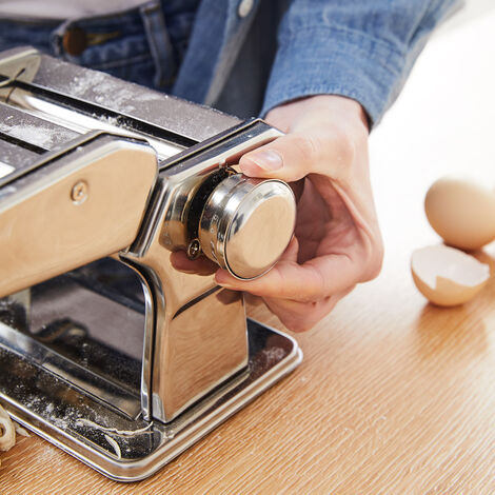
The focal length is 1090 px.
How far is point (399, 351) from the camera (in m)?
0.595
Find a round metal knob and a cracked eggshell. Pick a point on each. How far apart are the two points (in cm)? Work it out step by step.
Round metal knob: pixel (248, 224), depth ≈ 47.4 cm
Cracked eggshell: pixel (448, 275), depth ≈ 62.8 cm
Difference in the image plane ≈ 11.8 cm
Depth difference = 62.8 − 47.4 = 15.4 cm
Straight-line distance = √(difference in the image plane² + depth difference²) = √(11.8² + 15.4²) = 19.4 cm
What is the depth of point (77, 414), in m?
0.524
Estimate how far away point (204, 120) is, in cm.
51.0
